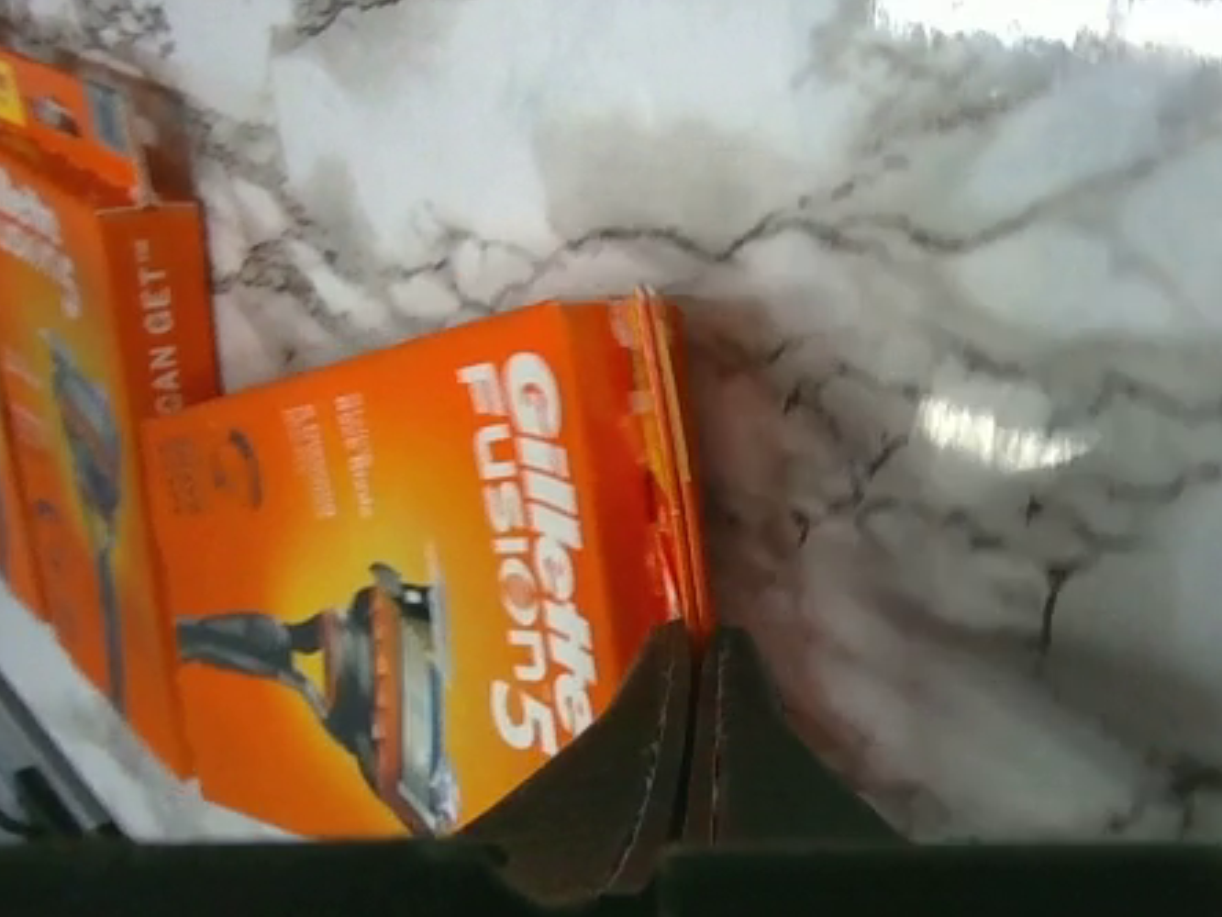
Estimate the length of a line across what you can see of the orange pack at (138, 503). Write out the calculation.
Actual span ≈ 20.0 cm
Edge pixels: (57, 69), (189, 772)
Apparent span = √((189 − 57)² + (772 − 69)²) = 715 px
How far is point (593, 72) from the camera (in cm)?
16.9
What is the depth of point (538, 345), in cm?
15.6
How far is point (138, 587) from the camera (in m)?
0.309
